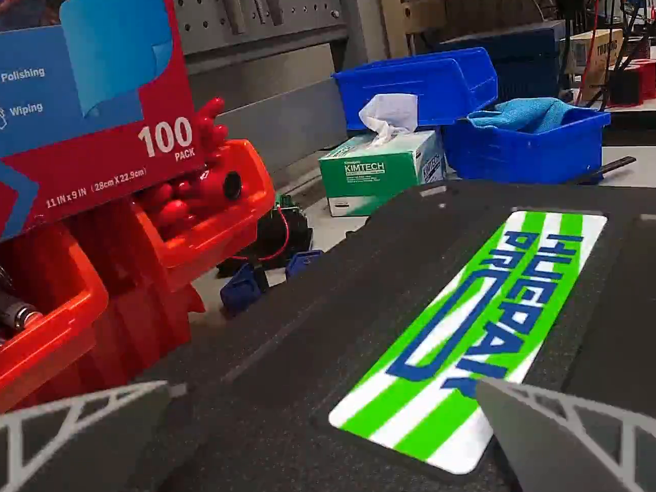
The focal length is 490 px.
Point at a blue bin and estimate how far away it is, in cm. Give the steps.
Position in the image: (455, 84)
Edges: (412, 56), (423, 126)
Size in the image = sqrt((423 - 412)^2 + (126 - 56)^2) = 71 px
Physical size ≈ 8.4 cm
Depth = focal length * physical size / size in the image = 490 * 8.4 / 71 = 58.0 cm
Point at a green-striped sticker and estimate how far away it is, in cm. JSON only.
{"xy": [487, 326], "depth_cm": 15.4}
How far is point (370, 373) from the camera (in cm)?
14.5
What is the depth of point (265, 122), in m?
0.549
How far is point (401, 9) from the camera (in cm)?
95.9
